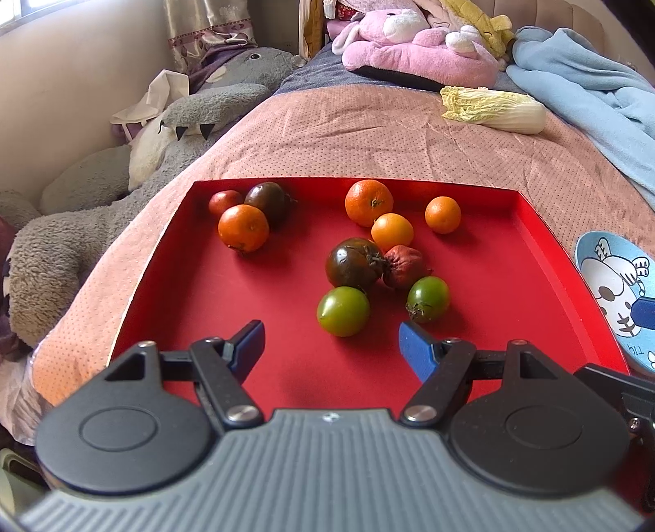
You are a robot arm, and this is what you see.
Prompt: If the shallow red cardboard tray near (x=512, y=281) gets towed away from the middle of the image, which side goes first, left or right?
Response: right

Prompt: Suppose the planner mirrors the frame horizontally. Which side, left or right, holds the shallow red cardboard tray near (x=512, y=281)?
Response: left

